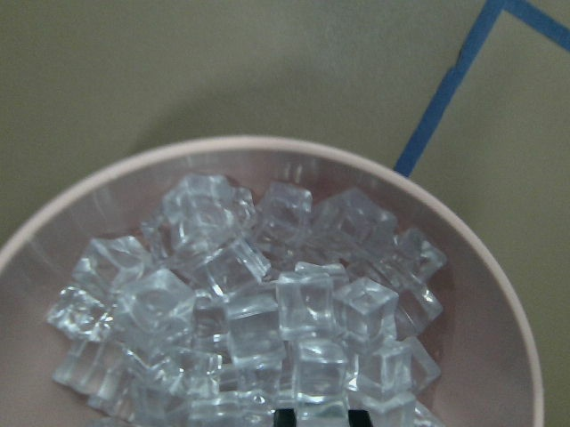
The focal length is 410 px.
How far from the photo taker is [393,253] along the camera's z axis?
168mm

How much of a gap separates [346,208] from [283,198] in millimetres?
28

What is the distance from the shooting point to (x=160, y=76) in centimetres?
21.5

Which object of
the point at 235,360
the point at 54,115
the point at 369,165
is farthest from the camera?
the point at 54,115

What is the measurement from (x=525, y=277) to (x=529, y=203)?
1.71 inches

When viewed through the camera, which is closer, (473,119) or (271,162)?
(271,162)

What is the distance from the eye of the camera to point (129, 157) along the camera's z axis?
0.718 ft

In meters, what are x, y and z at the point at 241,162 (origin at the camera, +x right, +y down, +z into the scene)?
(-0.016, -0.018, 0.147)

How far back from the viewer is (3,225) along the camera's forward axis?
0.218 m

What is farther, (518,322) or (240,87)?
(240,87)

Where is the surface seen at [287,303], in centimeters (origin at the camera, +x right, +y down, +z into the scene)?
(0.0, 3.8, 17.0)

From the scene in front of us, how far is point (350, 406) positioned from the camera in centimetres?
17.6

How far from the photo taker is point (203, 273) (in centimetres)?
17.4

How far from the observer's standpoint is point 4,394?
6.07 inches

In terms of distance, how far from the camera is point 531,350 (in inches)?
5.49

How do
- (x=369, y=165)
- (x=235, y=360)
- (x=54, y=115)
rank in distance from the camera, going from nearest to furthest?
(x=369, y=165)
(x=235, y=360)
(x=54, y=115)

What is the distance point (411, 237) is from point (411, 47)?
11.7 centimetres

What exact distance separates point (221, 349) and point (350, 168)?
9.9 centimetres

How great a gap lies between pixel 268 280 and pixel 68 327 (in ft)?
0.277

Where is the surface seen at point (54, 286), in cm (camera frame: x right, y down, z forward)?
(-9.2, 2.9, 16.3)

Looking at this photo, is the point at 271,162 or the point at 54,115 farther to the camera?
the point at 54,115

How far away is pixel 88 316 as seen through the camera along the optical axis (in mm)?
170

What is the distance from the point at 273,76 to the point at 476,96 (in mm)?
112
